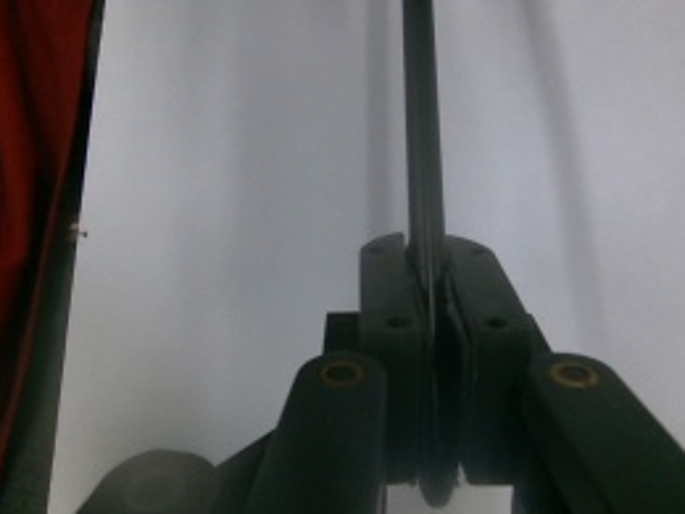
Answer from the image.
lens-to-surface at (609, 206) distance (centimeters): 14.5
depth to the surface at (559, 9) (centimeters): 15.6
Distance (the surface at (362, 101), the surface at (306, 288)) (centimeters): 5.6
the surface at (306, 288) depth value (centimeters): 15.8
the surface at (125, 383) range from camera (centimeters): 16.4
